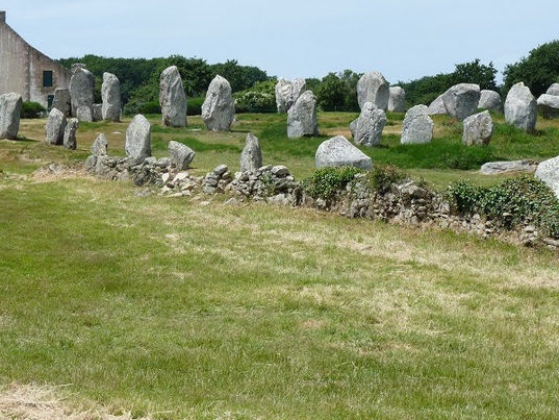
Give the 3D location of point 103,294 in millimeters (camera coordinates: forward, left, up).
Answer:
(13546, 2396, -1148)

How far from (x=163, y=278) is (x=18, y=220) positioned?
276 inches

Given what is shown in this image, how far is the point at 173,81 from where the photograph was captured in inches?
1698

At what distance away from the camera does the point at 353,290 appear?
13951 millimetres

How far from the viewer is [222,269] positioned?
50.4ft

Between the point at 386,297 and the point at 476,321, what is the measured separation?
60.6 inches

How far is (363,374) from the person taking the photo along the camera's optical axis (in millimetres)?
9731

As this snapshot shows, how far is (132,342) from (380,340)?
2.76 metres

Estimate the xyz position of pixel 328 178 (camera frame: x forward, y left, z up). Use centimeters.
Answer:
(2079, -102, 65)

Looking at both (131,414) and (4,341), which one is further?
(4,341)

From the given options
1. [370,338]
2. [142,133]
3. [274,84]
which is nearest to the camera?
[370,338]

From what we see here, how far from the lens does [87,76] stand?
162 feet

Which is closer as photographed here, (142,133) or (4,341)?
(4,341)

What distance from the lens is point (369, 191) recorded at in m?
19.7

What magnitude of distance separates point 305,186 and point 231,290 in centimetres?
782

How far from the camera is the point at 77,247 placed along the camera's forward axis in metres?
17.3

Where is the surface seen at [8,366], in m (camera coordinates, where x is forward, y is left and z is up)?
(9.26, 2.52, -1.45)

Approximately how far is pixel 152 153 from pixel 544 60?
45775 mm

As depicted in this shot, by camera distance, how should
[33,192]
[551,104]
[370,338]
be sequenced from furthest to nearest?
1. [551,104]
2. [33,192]
3. [370,338]

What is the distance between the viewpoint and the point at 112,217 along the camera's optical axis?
21.0 metres

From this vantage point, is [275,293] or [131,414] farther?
[275,293]

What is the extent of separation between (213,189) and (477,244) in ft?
26.3

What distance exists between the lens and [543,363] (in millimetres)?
10508
